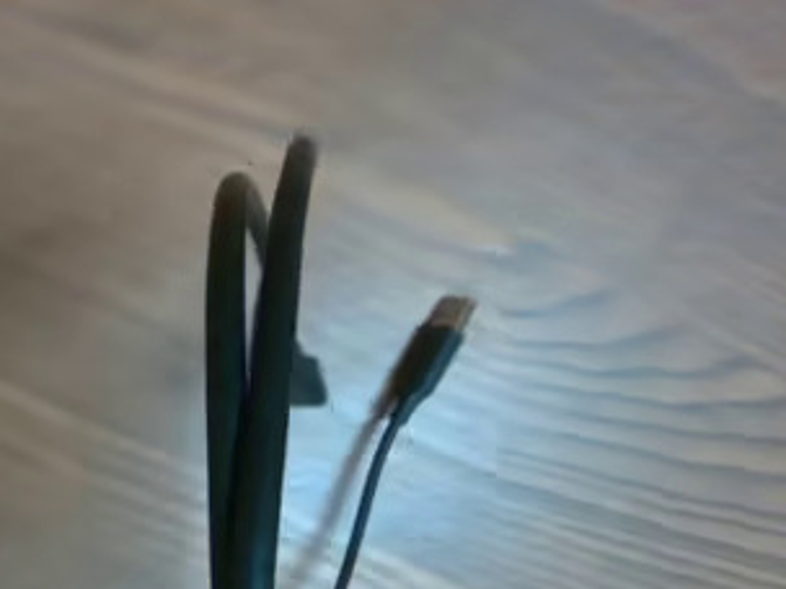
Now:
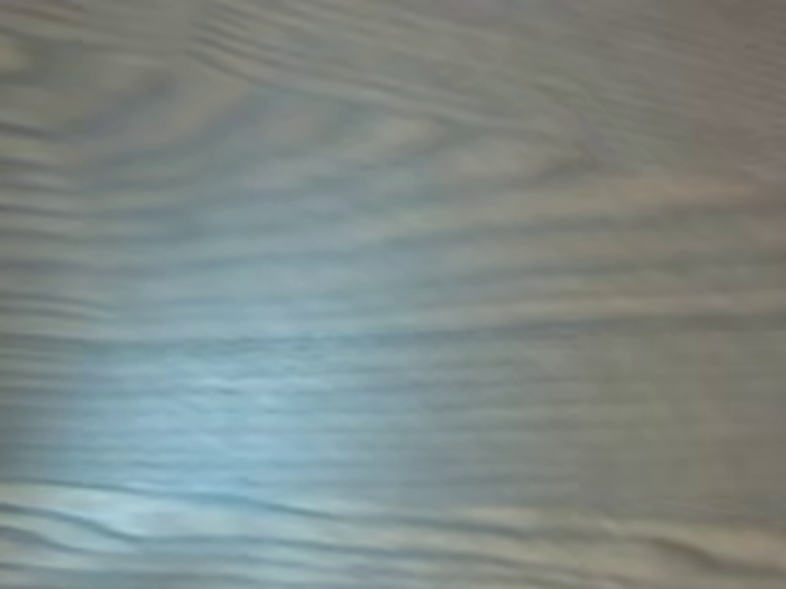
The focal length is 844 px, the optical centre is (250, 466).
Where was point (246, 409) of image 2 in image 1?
[570, 556]
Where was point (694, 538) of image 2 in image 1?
out of view
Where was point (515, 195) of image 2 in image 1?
out of view
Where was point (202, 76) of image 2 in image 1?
[632, 297]
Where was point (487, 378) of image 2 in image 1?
out of view
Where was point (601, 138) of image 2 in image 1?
out of view
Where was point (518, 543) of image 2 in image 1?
out of view
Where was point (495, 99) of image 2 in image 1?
out of view
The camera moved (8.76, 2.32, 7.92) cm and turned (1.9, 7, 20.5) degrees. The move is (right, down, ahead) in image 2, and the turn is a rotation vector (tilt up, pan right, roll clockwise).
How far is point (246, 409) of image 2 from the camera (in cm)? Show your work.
Match in image 1: (570, 556)
Lens distortion: small
With the camera's turn undone = (570, 556) rotated by (-1.9, -7, -20.5) degrees = (475, 484)
Shift in x = 475 − 246 = 229 px
Pixels from centre = 475 − 250 = 225 px
Depth = (focal length × move right − pixels from centre × move ahead) ÷ shift = (844 × 8.76 − 225 × 7.92) ÷ 229 = (7393.44 − 1782) ÷ 229 = 5611.44 ÷ 229 = 24.5 cm
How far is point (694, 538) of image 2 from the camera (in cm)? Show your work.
Match in image 1: out of view, so can't triangulate
Depth by eye ≈ 28.3 cm
